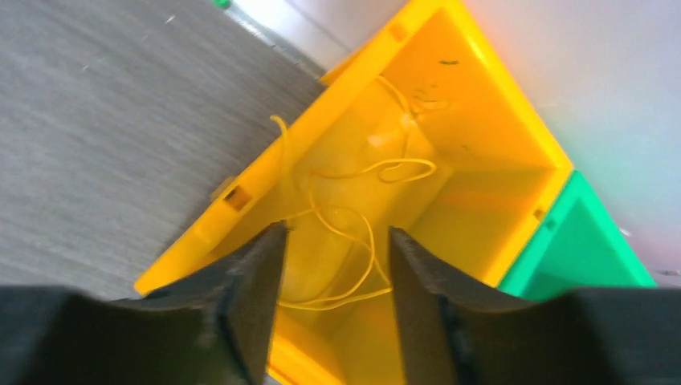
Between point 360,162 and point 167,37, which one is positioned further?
point 360,162

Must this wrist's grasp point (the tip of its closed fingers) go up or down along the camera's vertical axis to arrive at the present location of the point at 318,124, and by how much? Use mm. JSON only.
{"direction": "up", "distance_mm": 42}

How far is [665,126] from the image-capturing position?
0.159 meters

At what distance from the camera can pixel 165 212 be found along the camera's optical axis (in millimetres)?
175

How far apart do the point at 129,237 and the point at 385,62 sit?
0.479 feet

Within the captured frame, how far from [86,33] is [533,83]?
218 millimetres

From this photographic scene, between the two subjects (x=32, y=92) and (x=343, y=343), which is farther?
(x=343, y=343)

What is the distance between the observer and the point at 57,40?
0.156 meters

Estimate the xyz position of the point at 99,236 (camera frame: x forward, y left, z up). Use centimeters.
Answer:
(16.5, 11.6, -2.0)

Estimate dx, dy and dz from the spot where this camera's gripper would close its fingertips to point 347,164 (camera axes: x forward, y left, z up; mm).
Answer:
(62, -6, 34)

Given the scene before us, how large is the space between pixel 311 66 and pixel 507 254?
14.8cm

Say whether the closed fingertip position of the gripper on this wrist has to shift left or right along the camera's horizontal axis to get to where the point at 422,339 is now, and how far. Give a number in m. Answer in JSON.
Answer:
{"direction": "right", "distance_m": 0.023}

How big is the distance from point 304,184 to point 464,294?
13.8 centimetres

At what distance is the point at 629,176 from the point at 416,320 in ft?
0.641

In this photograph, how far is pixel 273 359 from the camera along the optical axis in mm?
157

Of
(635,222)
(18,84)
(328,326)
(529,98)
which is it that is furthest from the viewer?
(635,222)

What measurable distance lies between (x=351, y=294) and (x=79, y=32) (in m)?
0.195

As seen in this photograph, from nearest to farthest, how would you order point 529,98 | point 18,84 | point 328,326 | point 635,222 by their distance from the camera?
point 18,84 < point 529,98 < point 328,326 < point 635,222

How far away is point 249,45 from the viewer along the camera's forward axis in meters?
0.188

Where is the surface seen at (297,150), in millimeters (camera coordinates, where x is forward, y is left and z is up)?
(122, 16, 15)

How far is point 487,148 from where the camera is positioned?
0.197 meters

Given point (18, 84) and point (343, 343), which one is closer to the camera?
point (18, 84)

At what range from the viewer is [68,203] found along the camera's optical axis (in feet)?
0.523

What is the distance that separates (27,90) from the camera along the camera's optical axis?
6.00 inches

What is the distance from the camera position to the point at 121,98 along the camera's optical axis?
6.55 inches

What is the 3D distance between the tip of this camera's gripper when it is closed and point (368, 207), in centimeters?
7.2

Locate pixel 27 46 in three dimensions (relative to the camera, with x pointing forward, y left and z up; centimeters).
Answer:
(15.2, 13.9, 6.5)
